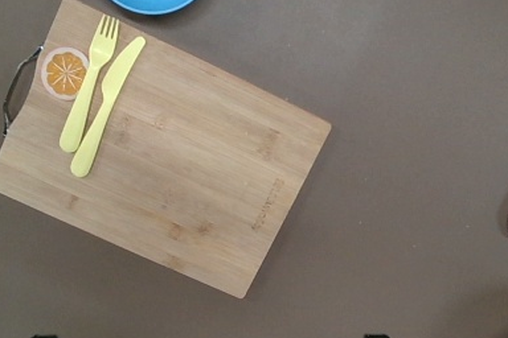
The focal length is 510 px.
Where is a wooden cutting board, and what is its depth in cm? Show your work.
Pixel: (192, 185)
Opposite edges: (30, 92), (287, 209)
Size in the image = √((287 - 30)² + (209 - 92)²) = 282 px
Physical size ≈ 32.0 cm
Depth = focal length × physical size / size in the image = 510 × 32.0 / 282 = 57.9 cm
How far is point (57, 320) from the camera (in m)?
0.626
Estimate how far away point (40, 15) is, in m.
0.565
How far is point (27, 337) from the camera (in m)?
0.628
